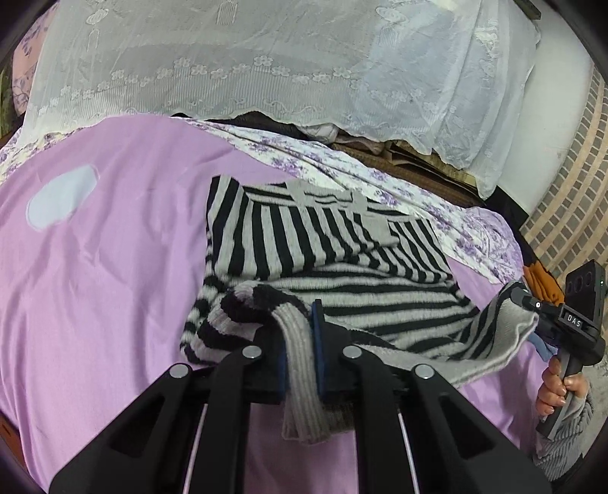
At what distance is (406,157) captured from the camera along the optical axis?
67.6cm

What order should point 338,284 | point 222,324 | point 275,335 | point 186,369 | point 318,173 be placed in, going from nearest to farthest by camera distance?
point 186,369
point 275,335
point 222,324
point 338,284
point 318,173

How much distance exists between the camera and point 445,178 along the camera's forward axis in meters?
0.716

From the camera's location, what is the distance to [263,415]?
14.4 centimetres

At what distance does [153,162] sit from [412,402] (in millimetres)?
447

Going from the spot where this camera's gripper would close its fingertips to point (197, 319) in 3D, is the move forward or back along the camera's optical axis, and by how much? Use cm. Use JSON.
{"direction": "forward", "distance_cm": 5.6}

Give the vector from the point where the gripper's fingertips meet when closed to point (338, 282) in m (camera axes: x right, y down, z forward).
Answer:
(0.044, 0.005, 0.143)

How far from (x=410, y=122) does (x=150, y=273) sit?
734mm

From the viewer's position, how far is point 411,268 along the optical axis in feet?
1.099

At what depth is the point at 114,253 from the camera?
0.190m

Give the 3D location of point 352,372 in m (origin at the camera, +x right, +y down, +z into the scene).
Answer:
(0.017, 0.043, 0.072)

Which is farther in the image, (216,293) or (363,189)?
(363,189)

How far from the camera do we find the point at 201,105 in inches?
21.14

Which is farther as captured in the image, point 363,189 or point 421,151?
point 421,151

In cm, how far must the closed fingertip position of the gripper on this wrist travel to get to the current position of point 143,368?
14.0

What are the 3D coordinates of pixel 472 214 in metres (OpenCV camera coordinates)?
(0.569, -0.116, 0.619)

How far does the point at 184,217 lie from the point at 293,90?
1.669ft

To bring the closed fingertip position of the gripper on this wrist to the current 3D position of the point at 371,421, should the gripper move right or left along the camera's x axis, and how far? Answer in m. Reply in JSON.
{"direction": "right", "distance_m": 0.019}

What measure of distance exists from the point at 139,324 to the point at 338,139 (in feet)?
2.257

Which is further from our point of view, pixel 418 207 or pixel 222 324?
pixel 418 207

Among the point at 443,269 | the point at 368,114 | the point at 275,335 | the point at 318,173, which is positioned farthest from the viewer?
the point at 368,114

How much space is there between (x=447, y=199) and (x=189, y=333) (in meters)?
0.884

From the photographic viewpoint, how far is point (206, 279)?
213 mm

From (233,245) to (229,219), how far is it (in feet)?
0.131

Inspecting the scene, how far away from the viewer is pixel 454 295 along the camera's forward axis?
0.323 m

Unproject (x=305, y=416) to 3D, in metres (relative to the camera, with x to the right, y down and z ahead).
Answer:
(0.002, 0.067, 0.076)

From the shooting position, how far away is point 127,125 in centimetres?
39.6
